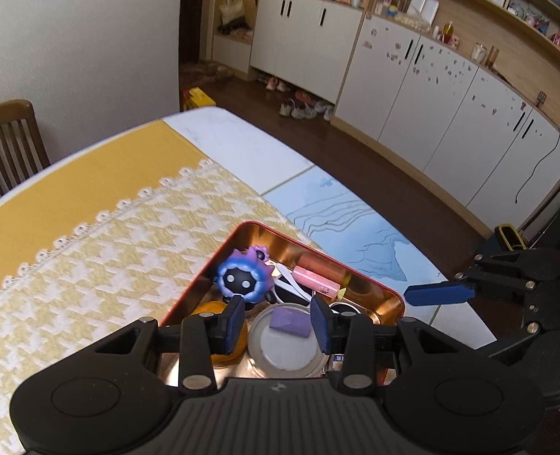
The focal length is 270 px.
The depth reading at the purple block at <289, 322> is two hundred thirty-six millimetres.
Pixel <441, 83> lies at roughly one thousand three hundred three millimetres from the camera.
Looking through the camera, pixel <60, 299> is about two hundred thirty-one millimetres away.
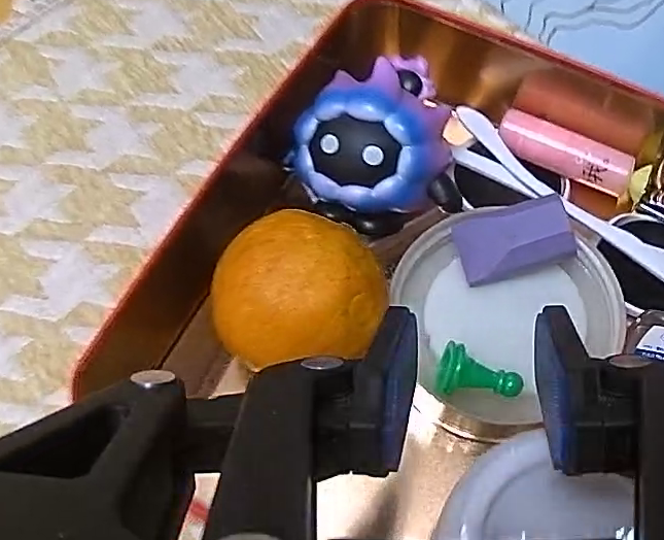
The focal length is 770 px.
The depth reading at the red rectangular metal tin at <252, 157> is two hundred forty-seven millimetres.
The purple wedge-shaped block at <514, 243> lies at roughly two hundred thirty-eight millimetres from the camera.
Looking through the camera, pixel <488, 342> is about two hundred thirty-eight millimetres away.
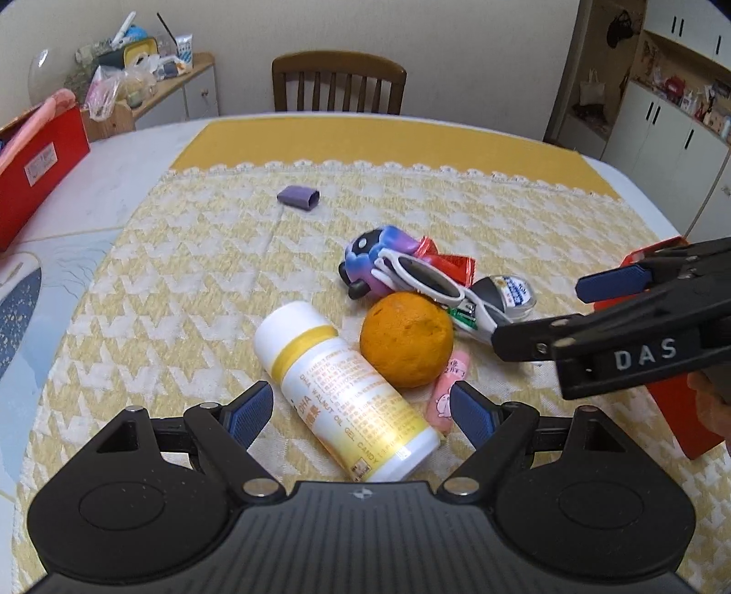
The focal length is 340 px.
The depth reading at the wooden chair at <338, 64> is eight hundred eighty millimetres.
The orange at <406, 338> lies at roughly one hundred seventy millimetres from the camera.
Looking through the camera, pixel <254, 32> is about eight hundred eight millimetres away.
